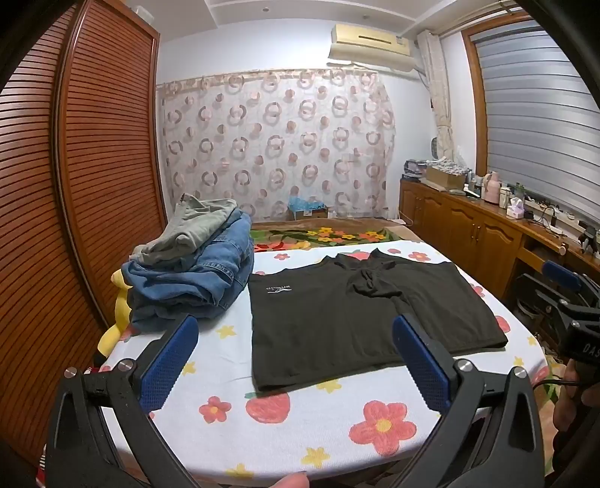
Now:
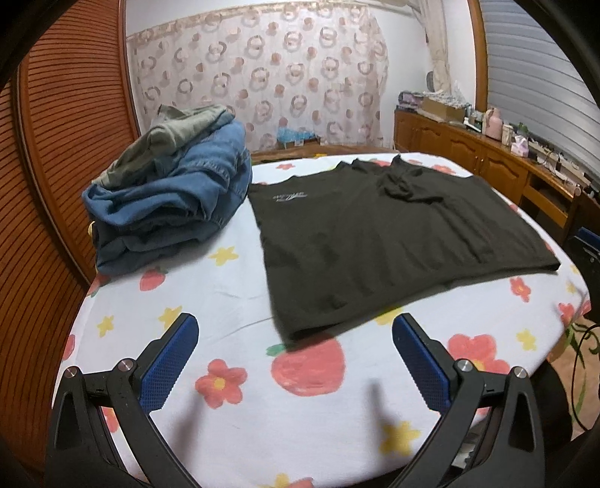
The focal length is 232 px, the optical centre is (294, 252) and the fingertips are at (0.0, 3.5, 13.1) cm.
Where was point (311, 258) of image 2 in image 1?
[283, 342]
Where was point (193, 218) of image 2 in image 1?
[206, 303]
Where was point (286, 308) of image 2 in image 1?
[259, 372]
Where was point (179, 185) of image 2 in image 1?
[198, 281]
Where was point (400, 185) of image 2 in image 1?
[367, 282]
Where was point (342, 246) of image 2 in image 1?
[306, 334]
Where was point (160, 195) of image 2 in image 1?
[184, 285]
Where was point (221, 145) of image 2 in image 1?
[229, 248]
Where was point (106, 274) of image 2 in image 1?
[138, 328]
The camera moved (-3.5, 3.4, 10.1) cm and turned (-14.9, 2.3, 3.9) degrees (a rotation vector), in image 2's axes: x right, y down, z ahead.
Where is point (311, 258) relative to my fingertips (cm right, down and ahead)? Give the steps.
Same point in image 1: (283, 342)
Lens distortion: small
Corrected for the turn = (283, 342) rotated by (14.9, -2.3, -3.9) degrees = (278, 279)
Shift in x = 278 - 311 = -33 px
Pixels from centre = 278 - 294 = -16 px
Depth = (focal length × move right - pixels from centre × move ahead) / shift = (232 × (-3.5) - (-16) × 10.1) / (-33) = (-812 - (-161.6)) / (-33) = -650.4 / (-33) = 19.7 cm
Right of the camera = (x - centre x) × depth / focal length = (311 - 294) × 19.7 / 232 = 1.4 cm
Down from the camera = (y - centre y) × depth / focal length = (258 - 252) × 19.7 / 232 = 0.5 cm
From the fingertips = (right, down, depth) - fingertips = (1.4, 0.5, 19.7) - (0.0, 3.5, 13.1) = (1.4, -3.0, 6.6) cm
Would closing now pinch that exact spot? no
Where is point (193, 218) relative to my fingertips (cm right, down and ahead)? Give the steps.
Same point in image 1: (206, 303)
Lens distortion: too large to triangulate
Estimated depth ≈ 21.3 cm
Right of the camera ≈ -9.9 cm
Down from the camera ≈ -3.3 cm
From the fingertips = (right, down, depth) - fingertips = (-9.9, -3.3, 21.3) - (0.0, 3.5, 13.1) = (-9.9, -6.8, 8.2) cm
Would closing now pinch that exact spot? no
